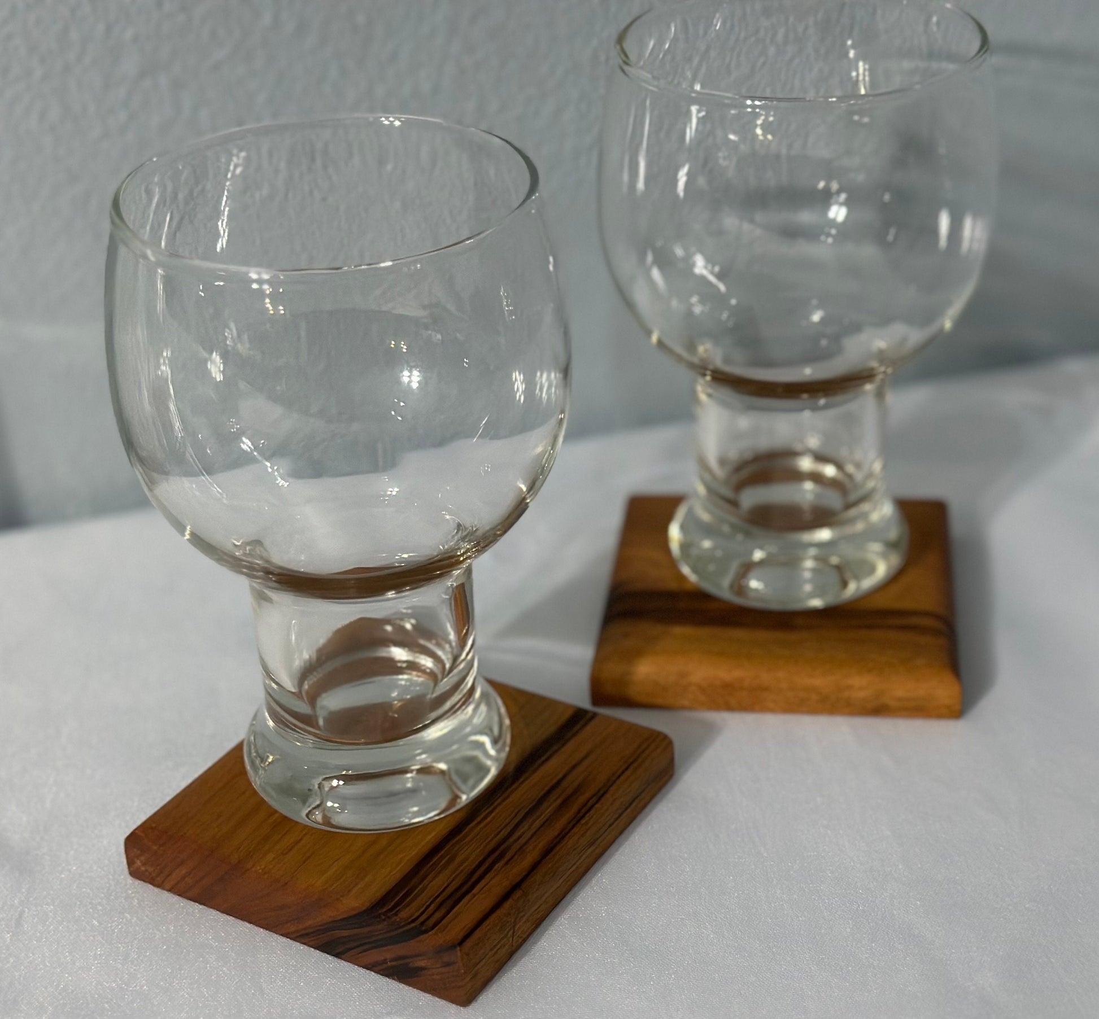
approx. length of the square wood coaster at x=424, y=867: 10.9 centimeters.
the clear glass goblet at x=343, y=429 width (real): 8.4 centimeters.
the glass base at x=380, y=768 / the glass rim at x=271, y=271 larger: The glass rim.
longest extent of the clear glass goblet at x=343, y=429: 13.6 centimeters.
